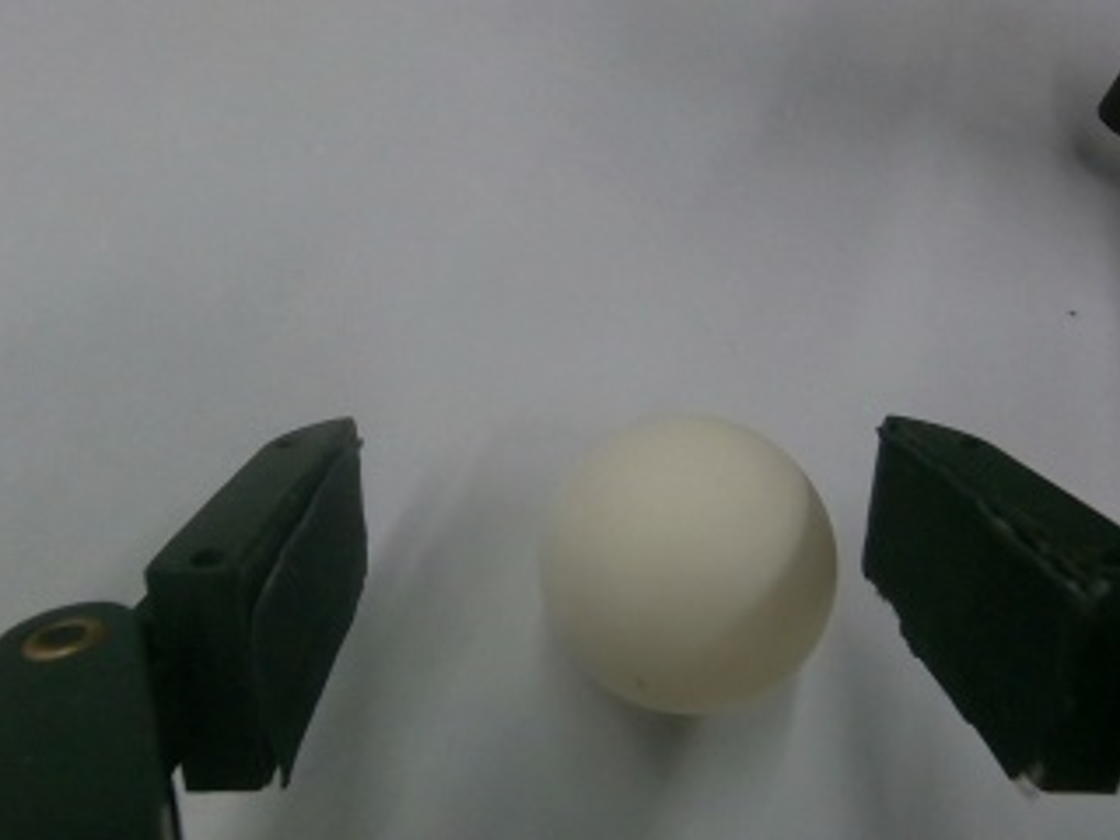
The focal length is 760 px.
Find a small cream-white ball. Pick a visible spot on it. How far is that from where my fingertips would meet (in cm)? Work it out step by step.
Where the fingertips would meet: pixel (604, 470), depth ~ 11.4 cm
Small cream-white ball: pixel (691, 565), depth ~ 9.3 cm
Forward = object depth - fingertip depth = 9.3 - 11.4 = -2.1 cm
Right of the fingertips ~ 0.9 cm
Down from the fingertips ~ 1.0 cm
Distance = sqrt(forward**2 + right**2 + down**2) = sqrt((-2.1)**2 + 0.9**2 + 1.0**2) = 2.5 cm
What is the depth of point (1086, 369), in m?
0.174
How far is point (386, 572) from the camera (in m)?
0.121
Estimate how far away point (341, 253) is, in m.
0.157
